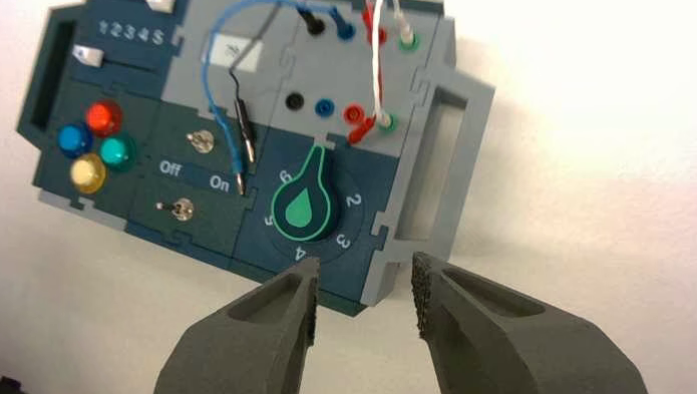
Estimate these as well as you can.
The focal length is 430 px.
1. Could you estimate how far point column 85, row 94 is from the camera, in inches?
14.1
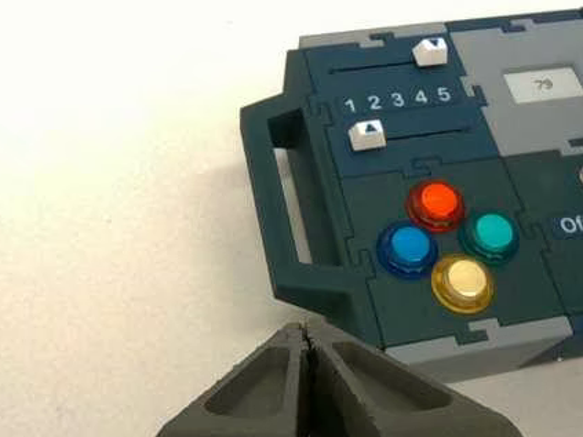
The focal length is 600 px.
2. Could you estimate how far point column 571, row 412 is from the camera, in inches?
15.0
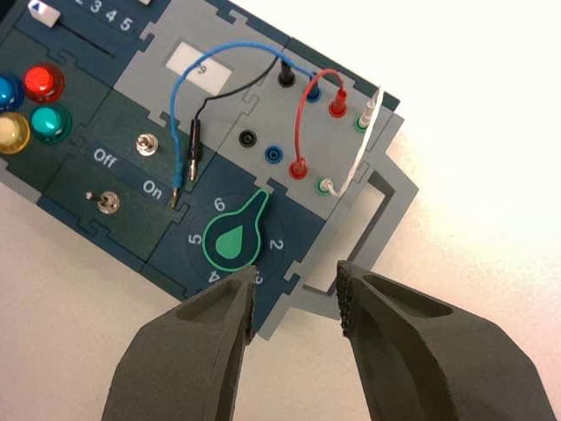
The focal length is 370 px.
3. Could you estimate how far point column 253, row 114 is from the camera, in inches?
11.4
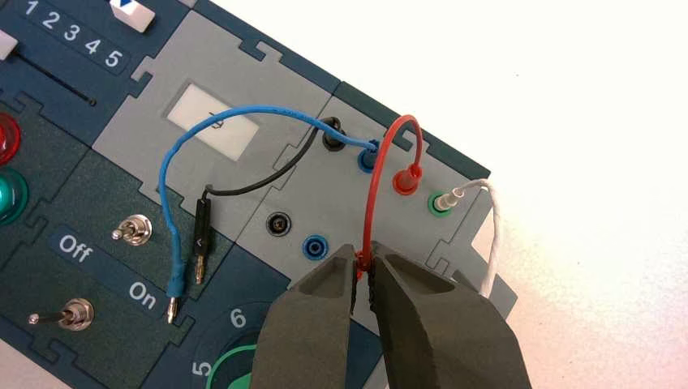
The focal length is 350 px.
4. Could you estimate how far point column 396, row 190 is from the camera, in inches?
7.5
